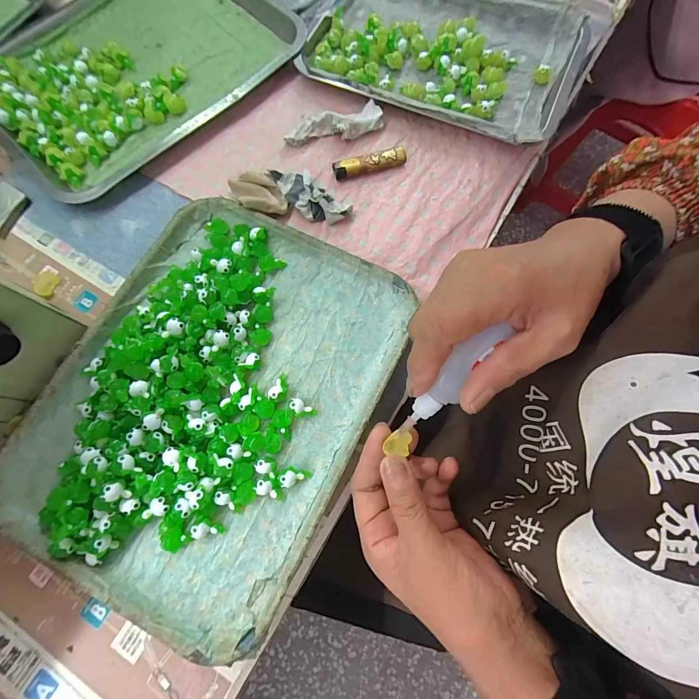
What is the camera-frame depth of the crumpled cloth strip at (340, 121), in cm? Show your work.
Edges: (284, 139), (383, 114)
True size parallel to the image plane ≈ 11.3 cm
Apparent size = sqrt((383 - 284)^2 + (139 - 114)^2) = 102 px
Focal length ≈ 360 px
Distance from the camera = focal length * true size / apparent size = 360 * 11.3 / 102 = 39.9 cm
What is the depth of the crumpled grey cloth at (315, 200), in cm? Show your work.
Edges: (270, 170), (338, 221)
True size parallel to the image plane ≈ 8.9 cm
Apparent size = sqrt((338 - 270)^2 + (221 - 170)^2) = 85 px
Distance from the camera = focal length * true size / apparent size = 360 * 8.9 / 85 = 37.7 cm
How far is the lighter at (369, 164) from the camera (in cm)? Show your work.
Edges: (332, 173), (406, 154)
True size parallel to the image plane ≈ 8.2 cm
Apparent size = sqrt((406 - 332)^2 + (173 - 154)^2) = 76 px
Distance from the camera = focal length * true size / apparent size = 360 * 8.2 / 76 = 38.8 cm
